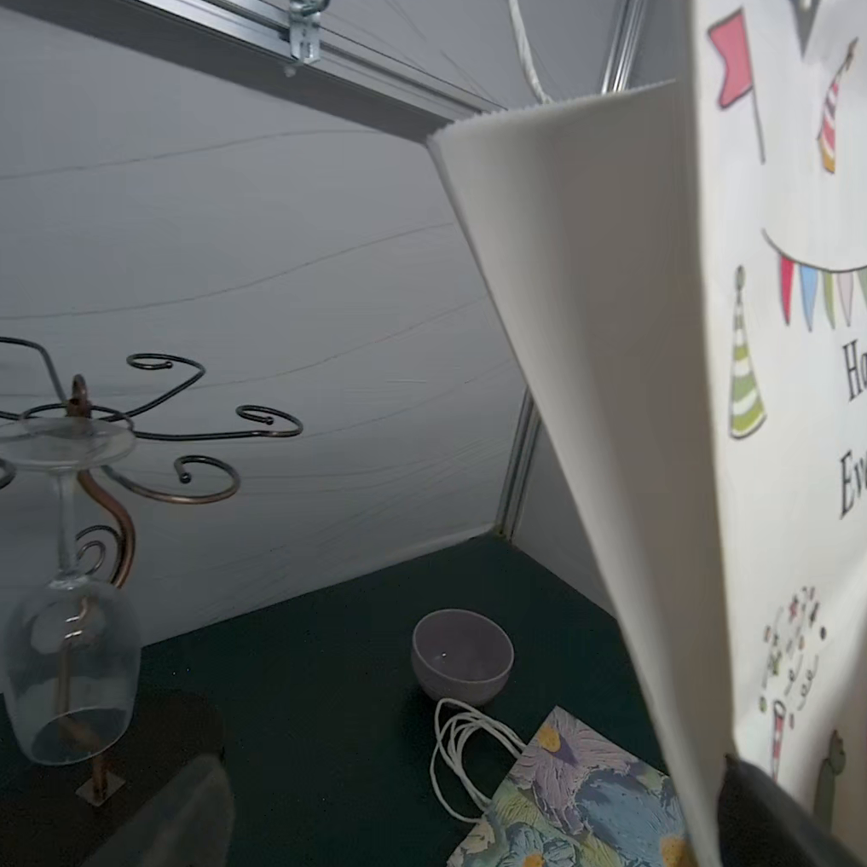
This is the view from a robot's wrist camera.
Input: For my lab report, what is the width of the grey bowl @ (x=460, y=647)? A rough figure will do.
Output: 0.11 m
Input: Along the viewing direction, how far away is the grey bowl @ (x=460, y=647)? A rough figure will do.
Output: 0.67 m
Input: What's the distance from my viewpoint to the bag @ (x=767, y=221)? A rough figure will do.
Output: 0.10 m
